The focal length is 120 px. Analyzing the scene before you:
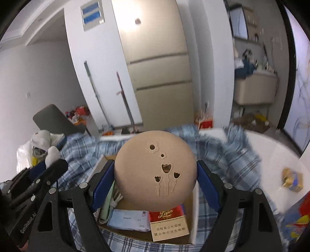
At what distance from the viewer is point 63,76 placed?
2145 millimetres

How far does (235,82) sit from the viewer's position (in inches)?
40.33

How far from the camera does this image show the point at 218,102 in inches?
44.15

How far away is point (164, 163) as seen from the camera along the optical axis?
0.102 m

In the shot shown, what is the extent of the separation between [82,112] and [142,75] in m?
2.290

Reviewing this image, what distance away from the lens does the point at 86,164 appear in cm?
31.8

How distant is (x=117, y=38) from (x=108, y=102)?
92.1 cm

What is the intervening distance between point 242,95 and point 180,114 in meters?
0.772

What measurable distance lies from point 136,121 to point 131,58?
1059 millimetres

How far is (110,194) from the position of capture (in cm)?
21.2

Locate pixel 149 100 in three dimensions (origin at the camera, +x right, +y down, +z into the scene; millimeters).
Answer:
(-49, -268, 1069)

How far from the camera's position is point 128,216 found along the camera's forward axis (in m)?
0.173

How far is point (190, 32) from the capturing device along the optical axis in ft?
3.416

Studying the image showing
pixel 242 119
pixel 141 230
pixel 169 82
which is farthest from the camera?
pixel 242 119

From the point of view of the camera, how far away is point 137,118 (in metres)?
1.761

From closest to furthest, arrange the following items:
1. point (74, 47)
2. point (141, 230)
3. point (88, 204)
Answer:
point (88, 204) < point (141, 230) < point (74, 47)

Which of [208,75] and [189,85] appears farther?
[208,75]

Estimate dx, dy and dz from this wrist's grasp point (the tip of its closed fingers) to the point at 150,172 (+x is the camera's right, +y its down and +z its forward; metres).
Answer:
(-0.005, 0.000, -0.032)

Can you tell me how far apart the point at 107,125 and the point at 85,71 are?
0.953 metres

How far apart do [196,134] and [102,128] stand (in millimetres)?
1859

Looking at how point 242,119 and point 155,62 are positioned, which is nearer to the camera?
point 155,62

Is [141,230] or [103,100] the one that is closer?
[141,230]

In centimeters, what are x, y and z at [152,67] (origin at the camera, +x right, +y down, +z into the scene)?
(-1.7, -51.3, 89.2)

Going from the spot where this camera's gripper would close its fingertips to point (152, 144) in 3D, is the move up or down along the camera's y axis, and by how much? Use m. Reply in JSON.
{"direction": "up", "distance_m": 0.022}

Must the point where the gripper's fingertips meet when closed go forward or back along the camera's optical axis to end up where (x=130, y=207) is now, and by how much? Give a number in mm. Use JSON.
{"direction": "forward", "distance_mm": 83}

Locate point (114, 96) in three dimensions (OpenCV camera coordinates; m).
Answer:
(-0.567, -0.462, 1.580)

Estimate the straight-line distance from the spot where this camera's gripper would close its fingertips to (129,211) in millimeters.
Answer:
140
